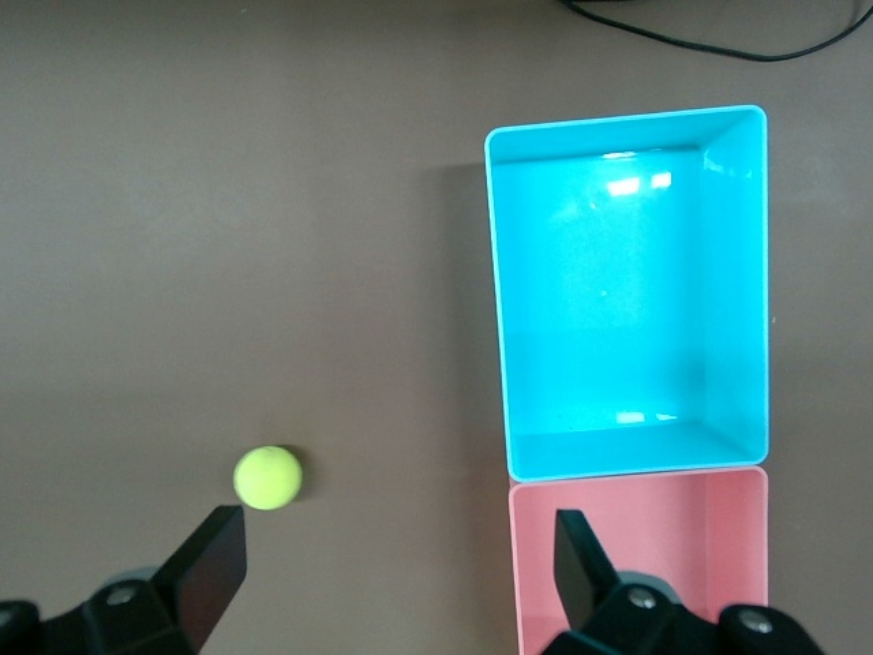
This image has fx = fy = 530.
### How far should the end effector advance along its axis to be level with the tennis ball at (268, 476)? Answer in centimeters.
Approx. 38.3 centimeters

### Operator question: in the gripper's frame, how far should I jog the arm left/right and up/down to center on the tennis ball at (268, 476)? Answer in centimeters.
Left by 16.8 centimeters, down by 14.2 centimeters

